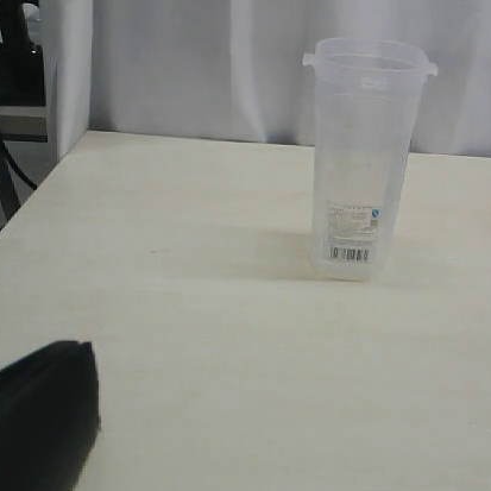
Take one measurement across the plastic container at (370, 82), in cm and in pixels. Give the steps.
Actual span ≈ 17.7 cm
Edge pixels: (370, 41), (370, 277)
Span in pixels = 277 - 41 = 236 px
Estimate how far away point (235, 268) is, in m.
0.47
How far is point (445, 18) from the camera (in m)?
0.60
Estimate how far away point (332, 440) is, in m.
0.33
